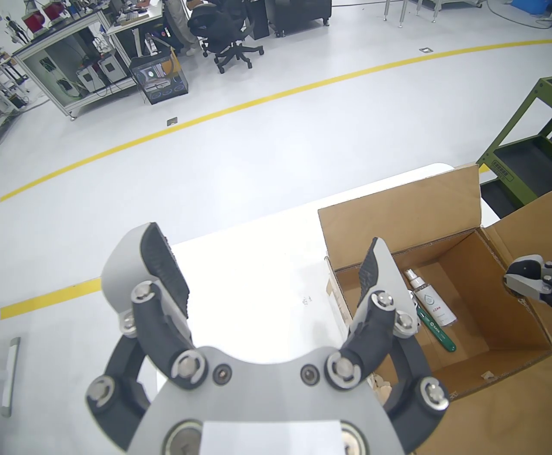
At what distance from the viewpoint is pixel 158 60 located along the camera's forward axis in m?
2.12

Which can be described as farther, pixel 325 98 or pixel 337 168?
pixel 325 98

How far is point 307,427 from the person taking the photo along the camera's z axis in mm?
51

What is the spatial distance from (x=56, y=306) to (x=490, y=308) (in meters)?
2.20

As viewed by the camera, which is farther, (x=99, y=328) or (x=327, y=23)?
(x=327, y=23)

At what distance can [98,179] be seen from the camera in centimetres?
191.2

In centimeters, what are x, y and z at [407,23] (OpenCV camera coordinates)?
(192.9, -287.4, 256.3)

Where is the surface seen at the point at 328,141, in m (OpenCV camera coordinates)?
(0.494, -0.730, 1.682)

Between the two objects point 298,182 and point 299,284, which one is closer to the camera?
point 299,284

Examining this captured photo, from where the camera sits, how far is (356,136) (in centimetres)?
167.4

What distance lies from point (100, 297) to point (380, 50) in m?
3.69

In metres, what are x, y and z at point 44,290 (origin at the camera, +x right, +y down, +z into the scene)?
(-1.673, 0.447, 1.412)

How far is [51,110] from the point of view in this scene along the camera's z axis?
9.618ft

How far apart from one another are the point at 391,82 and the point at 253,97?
1.40 m

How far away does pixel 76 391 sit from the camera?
3.449ft

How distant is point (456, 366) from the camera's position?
0.39 metres

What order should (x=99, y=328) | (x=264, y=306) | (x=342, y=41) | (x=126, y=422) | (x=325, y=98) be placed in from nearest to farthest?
(x=126, y=422) → (x=264, y=306) → (x=99, y=328) → (x=325, y=98) → (x=342, y=41)

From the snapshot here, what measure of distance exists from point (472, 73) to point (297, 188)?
2.34 metres

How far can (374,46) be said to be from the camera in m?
2.35

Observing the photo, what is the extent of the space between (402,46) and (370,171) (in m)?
2.12

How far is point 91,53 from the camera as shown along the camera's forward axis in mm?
2353

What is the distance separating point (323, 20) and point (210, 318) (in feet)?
14.12

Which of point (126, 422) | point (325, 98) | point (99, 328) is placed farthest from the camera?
point (325, 98)
